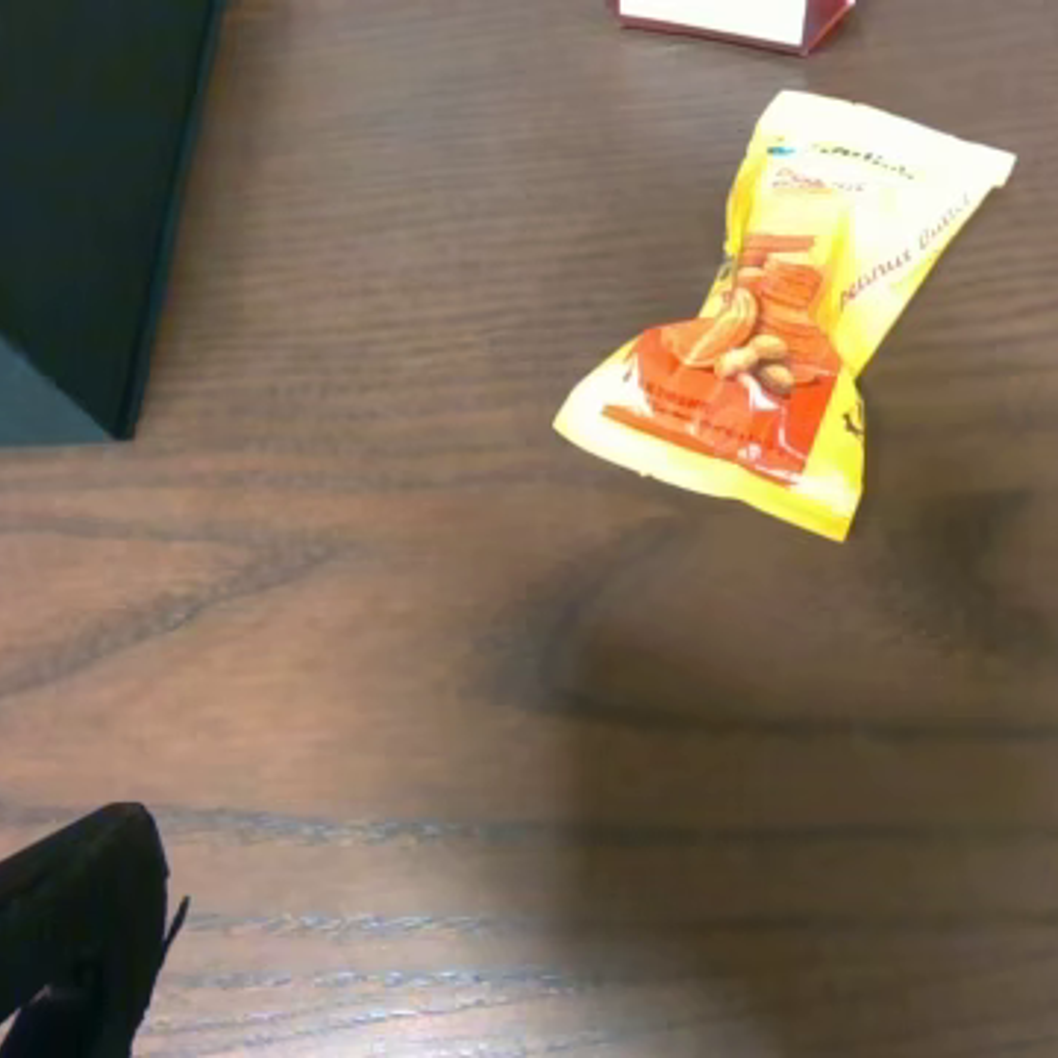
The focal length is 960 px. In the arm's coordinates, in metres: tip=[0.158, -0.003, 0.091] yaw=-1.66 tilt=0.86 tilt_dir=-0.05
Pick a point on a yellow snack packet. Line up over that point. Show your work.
Yellow snack packet: at (721, 401)
Spot straight below the gripper: (637, 915)
Gap right in the picture ≈ 0.019 m
Gap up in the picture ≈ 0.097 m
Picture right, in the arm's axes = (cos(yaw), sin(yaw)) = (cos(-1.66), sin(-1.66)) = (-0.089, -0.996)
Picture up, in the arm's axes = (-sin(yaw), cos(yaw)) = (0.996, -0.089)
Move = gap right * picture right + gap up * picture up = 0.019 * (-0.089, -0.996) + 0.097 * (0.996, -0.089) = (0.095, -0.028) m
Target = tip + move = (0.158, -0.003) + (0.095, -0.028) = (0.253, -0.031) m
Length of the move = sqrt(0.095^2 + (-0.028)^2) = 0.099 m
Already lined up (within 0.02 m)? 0.099 >= 0.02, so no
